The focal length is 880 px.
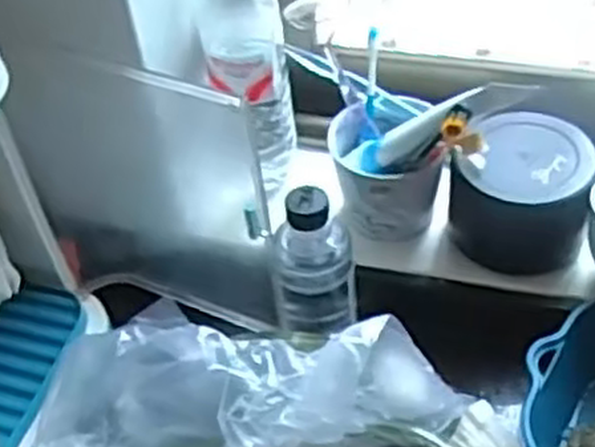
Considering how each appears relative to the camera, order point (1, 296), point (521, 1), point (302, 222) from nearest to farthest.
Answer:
point (302, 222)
point (1, 296)
point (521, 1)

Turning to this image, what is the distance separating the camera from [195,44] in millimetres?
699

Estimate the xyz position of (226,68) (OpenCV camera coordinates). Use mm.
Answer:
(-55, -120, 695)

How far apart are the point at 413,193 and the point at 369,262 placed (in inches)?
2.57

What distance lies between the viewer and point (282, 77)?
2.359ft

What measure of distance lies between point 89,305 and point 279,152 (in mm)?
205

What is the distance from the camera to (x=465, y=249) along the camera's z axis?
2.349 ft

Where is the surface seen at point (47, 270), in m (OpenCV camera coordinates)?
(-0.203, 0.039, 0.720)

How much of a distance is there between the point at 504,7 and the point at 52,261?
510mm

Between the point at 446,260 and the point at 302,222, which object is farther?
the point at 446,260

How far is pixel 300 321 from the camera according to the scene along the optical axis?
700mm

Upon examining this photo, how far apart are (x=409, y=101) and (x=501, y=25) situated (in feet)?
0.816

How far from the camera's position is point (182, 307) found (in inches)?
30.09

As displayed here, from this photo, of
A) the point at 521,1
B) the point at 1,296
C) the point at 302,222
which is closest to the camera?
the point at 302,222

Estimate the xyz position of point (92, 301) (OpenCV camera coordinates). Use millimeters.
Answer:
(-173, 66, 747)

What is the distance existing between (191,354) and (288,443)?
0.300ft

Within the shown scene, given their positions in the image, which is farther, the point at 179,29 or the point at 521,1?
the point at 521,1

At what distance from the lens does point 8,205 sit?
66.7cm

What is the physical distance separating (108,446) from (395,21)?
523 millimetres

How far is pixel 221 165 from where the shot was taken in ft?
2.487

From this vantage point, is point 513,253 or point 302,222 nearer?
point 302,222

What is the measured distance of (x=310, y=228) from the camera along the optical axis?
24.53 inches

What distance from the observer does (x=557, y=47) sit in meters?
0.909
